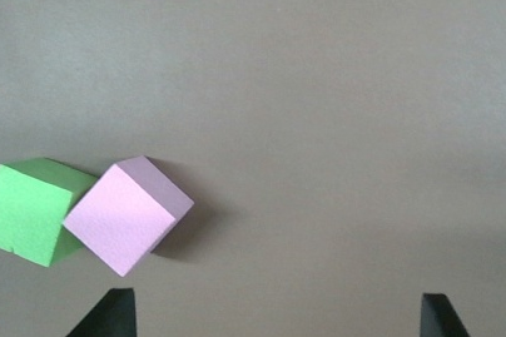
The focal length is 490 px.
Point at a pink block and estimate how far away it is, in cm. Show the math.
Location: (134, 204)
Edge pixels: (93, 250), (162, 174)
Apparent span = √((162 - 93)² + (250 - 174)²) = 103 px
Physical span ≈ 7.6 cm
Depth = focal length · physical span / apparent span = 490 · 7.6 / 103 = 36.2 cm
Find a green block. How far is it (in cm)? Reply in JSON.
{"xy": [34, 192], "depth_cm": 35.5}
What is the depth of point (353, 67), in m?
0.404
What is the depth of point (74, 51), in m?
0.409
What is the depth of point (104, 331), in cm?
12.8
